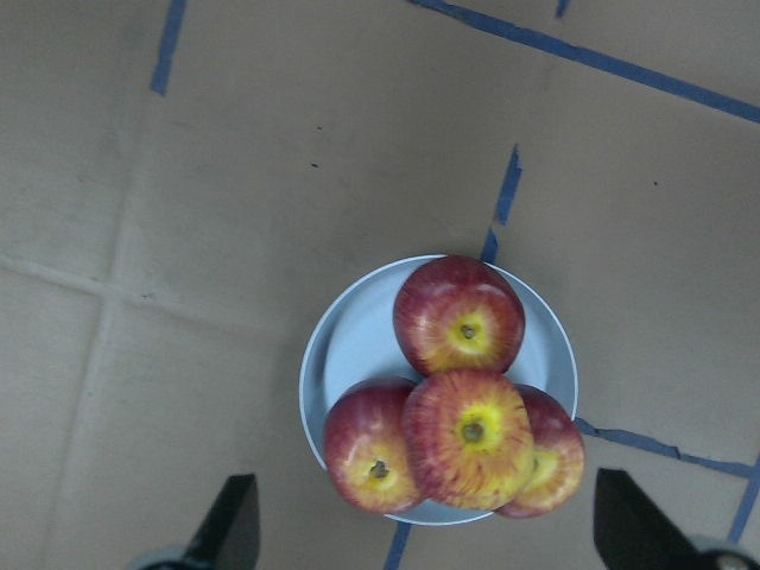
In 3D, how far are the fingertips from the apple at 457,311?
15.1 centimetres.

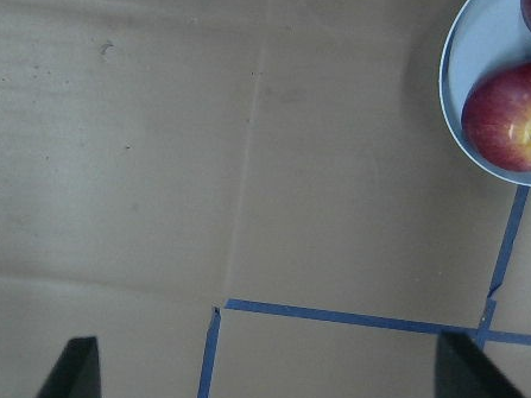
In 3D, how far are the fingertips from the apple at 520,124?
29.2 centimetres.

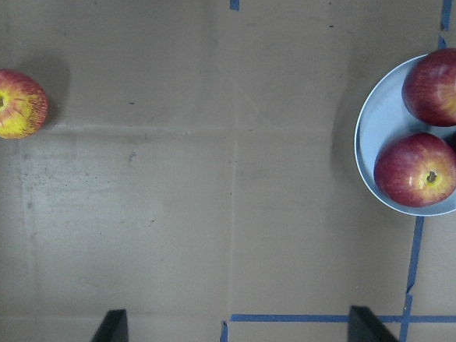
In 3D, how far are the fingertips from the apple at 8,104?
31.8 centimetres.

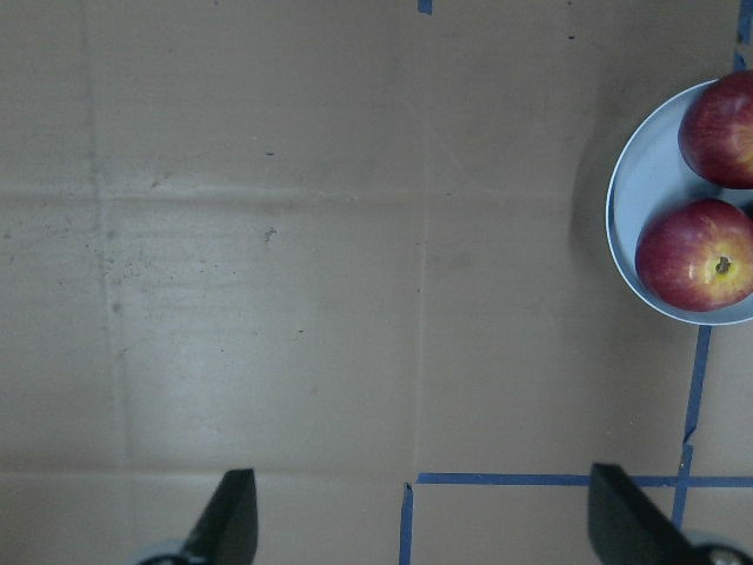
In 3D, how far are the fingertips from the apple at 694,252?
29.2 centimetres.

